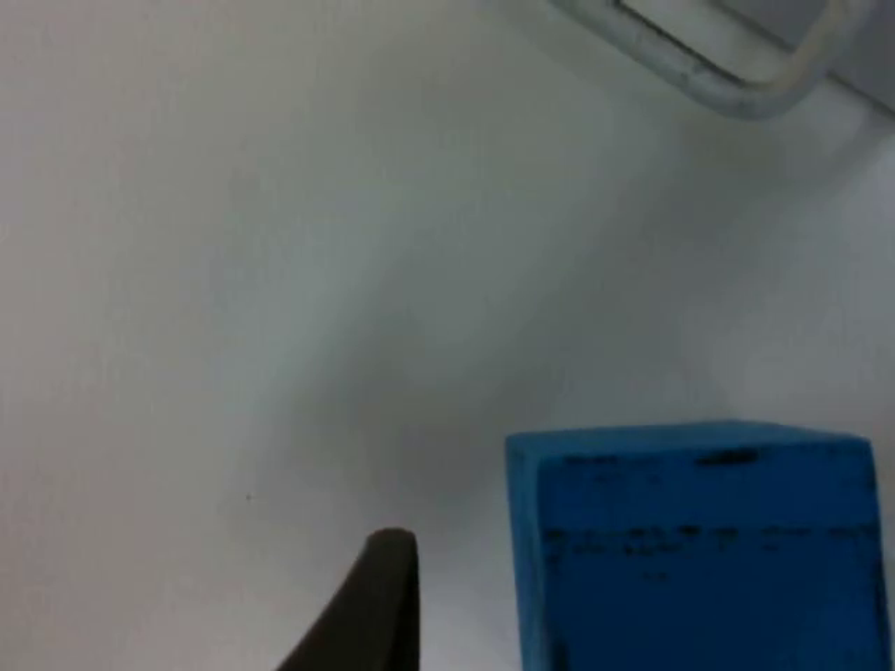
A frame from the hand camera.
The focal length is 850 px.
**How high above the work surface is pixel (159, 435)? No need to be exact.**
Approx. 0 centimeters

